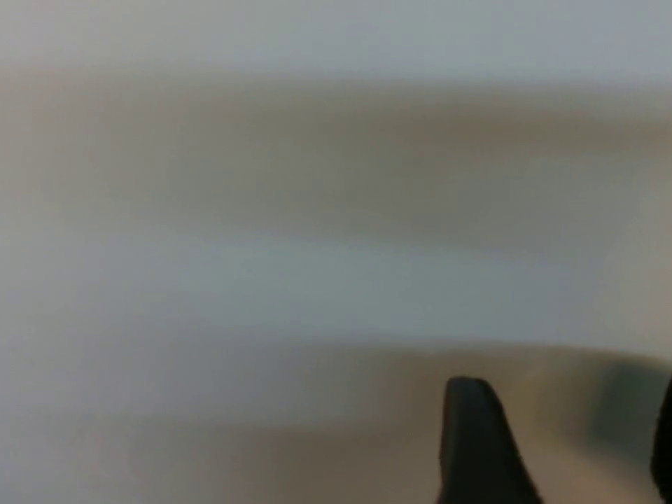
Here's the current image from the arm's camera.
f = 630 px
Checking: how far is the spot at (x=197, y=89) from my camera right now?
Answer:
0.117 m
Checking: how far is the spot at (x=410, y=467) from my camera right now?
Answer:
0.143 m
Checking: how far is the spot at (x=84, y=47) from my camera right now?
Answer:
0.118 m
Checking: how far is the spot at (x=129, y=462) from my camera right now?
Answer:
0.153 m
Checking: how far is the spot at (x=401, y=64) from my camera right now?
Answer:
0.111 m
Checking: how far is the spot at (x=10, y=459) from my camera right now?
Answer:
0.156 m
